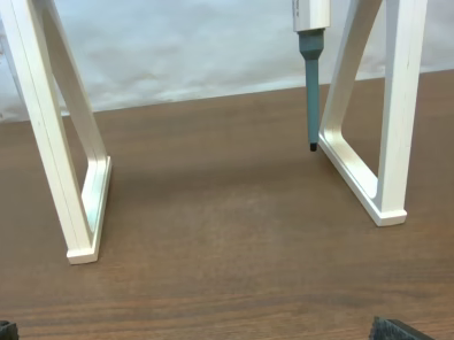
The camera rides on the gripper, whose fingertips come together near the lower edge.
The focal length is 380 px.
**How far ahead of the fingertips, along the gripper's axis, is the white leg near (30, 21)? Use centimetres.**
about 21.7 centimeters

**Gripper-frame vertical error to the white leg near (30, 21)? Use centimetres.**
6.6 centimeters up

**State whether the white leg near (30, 21) appears left or right of the gripper.**
left

